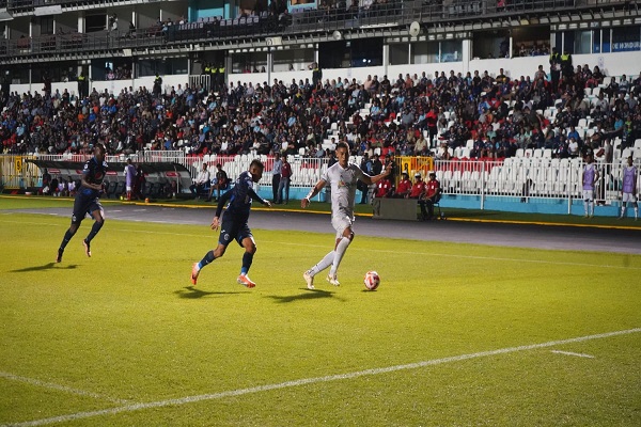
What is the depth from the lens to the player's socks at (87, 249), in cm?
1825.8
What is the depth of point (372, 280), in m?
13.90
